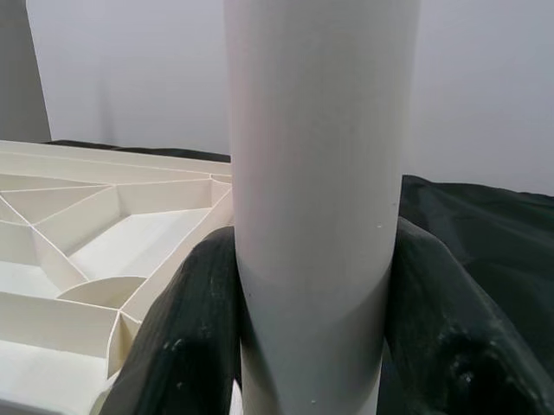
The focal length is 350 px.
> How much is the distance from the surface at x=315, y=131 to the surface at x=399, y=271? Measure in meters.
0.033 meters.
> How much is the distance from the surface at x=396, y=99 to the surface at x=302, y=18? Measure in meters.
0.021 meters.
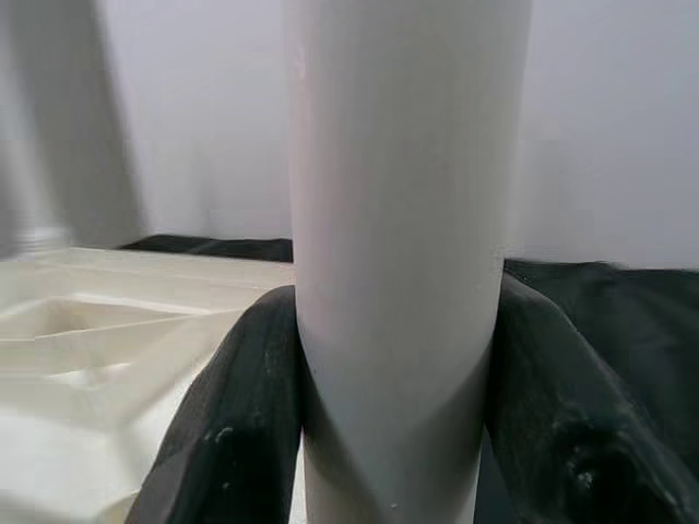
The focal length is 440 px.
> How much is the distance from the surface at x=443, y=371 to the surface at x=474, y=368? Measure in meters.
0.006 meters.
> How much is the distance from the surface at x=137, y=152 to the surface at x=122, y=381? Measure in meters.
0.643 meters.
